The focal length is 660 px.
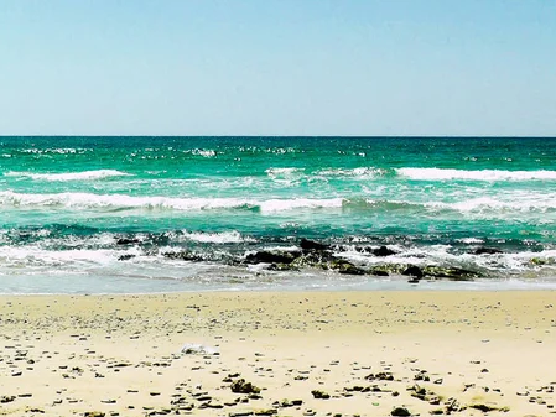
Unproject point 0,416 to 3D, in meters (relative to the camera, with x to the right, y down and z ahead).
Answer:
(-1.83, 1.38, 4.47)

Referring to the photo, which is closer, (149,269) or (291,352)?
(291,352)

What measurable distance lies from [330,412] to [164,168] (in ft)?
119

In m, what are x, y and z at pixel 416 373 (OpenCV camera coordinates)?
(1.16, 1.38, 5.51)

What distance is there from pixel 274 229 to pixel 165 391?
12.7m

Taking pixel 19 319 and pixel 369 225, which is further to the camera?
pixel 369 225

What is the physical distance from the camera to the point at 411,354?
6289 mm

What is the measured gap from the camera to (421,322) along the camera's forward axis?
801 centimetres

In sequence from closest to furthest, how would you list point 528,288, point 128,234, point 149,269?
point 528,288
point 149,269
point 128,234

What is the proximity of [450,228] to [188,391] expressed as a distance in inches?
536

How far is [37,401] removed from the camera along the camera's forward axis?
15.7 feet

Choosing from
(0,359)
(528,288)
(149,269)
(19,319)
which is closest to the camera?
(0,359)

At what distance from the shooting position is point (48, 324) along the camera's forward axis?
25.9ft

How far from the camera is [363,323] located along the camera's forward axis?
799 centimetres

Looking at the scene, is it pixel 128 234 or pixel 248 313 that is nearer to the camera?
pixel 248 313

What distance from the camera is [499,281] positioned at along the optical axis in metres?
11.2

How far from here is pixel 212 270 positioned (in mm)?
12315

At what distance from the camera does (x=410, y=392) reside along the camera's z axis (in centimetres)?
489

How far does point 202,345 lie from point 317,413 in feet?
7.61

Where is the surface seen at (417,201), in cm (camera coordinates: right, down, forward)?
(509, -27, 2386)

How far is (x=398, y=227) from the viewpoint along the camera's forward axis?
1784 centimetres

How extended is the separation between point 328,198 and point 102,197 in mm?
8569

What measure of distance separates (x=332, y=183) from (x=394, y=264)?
1855 cm
